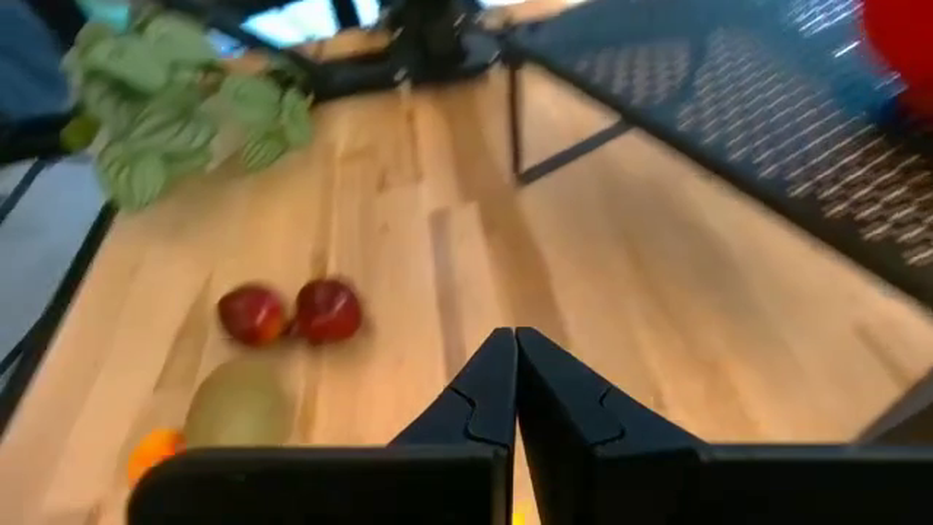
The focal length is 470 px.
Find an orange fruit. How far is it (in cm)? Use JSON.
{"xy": [164, 442], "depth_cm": 28.2}
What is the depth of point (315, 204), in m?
0.447
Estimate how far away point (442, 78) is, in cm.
55.0
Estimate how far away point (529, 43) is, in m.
0.316
